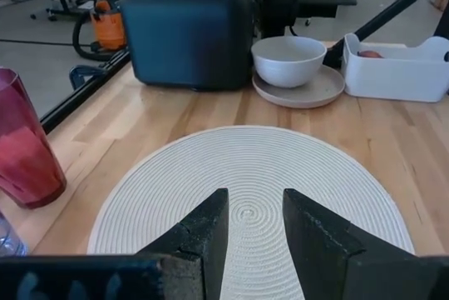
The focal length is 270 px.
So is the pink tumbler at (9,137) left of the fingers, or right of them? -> Left
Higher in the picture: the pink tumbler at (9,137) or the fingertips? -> The pink tumbler at (9,137)
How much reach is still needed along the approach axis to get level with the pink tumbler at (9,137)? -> 171 mm
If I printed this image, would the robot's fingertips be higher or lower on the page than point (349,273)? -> Higher
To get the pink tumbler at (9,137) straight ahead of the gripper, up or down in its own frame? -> Down
